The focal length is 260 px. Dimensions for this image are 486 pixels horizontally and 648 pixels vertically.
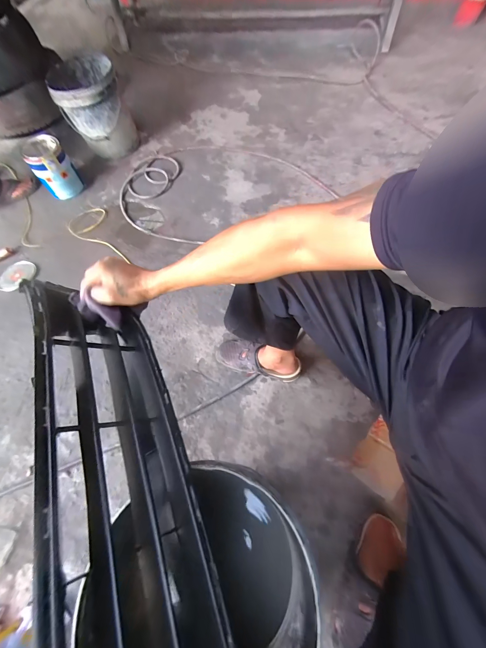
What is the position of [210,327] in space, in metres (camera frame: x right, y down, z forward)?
(-0.113, 0.011, 0.933)

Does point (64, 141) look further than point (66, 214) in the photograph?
Yes

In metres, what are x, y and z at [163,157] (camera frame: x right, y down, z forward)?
(-0.392, -0.825, 1.308)

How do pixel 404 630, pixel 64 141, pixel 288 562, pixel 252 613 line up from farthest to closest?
pixel 64 141 > pixel 288 562 > pixel 252 613 > pixel 404 630

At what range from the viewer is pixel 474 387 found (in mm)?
233

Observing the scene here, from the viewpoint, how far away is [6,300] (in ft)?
3.247

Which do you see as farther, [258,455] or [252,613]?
[258,455]

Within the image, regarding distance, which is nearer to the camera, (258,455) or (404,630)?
(404,630)

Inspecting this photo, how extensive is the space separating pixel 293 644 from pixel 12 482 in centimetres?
80.0

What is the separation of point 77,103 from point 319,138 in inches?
42.74

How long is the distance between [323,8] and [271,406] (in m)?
2.395

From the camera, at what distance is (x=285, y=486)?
0.690 metres

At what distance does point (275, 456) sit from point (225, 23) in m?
2.461

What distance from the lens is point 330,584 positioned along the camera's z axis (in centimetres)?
58.4

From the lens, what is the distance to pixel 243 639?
0.439 meters

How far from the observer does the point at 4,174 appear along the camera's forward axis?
1278 millimetres

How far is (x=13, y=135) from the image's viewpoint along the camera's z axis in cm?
141.9

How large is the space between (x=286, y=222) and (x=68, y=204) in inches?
53.00

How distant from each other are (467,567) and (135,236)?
4.317 ft

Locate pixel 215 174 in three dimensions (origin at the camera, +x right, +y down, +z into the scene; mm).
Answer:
(-137, -755, 1330)

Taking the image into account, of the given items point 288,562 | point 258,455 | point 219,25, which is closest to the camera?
point 288,562

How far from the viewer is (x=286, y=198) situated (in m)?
1.246

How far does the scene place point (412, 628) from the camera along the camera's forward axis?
36.0cm
